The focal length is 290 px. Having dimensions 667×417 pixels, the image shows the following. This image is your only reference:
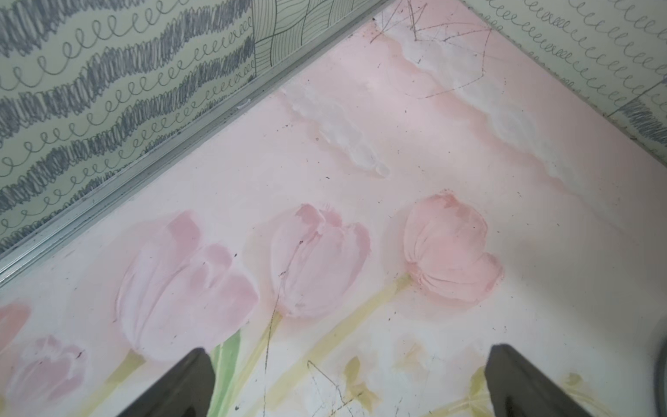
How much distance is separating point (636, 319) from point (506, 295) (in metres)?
0.161

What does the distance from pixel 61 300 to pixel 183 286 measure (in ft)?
0.280

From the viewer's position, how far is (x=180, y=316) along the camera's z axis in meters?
0.246

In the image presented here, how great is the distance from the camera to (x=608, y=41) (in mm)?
377

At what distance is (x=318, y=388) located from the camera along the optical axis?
0.240m

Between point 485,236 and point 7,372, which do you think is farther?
point 485,236

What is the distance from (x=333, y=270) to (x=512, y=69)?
15.45 inches

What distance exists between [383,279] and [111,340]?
22.2 cm

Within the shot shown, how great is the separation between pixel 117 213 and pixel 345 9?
0.406m

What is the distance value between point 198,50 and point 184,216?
0.154m

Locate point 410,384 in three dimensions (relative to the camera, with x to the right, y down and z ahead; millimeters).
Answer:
(67, 141, 249)

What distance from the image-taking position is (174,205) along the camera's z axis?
10.79 inches

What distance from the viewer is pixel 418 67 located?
15.14 inches

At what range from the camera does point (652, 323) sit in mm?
303

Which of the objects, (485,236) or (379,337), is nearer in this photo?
(379,337)

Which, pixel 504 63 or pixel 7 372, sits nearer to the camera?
pixel 7 372

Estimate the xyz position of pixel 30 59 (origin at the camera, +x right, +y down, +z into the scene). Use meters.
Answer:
(-0.196, -0.091, 0.200)

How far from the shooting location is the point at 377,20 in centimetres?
40.3

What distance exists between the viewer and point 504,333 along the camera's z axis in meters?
0.276

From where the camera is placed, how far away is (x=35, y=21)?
0.188 meters

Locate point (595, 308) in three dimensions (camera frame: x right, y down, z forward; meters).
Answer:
(0.285, 0.102, 0.299)

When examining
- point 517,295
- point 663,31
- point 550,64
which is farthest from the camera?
point 550,64

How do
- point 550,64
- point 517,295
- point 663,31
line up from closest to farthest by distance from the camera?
point 517,295
point 663,31
point 550,64
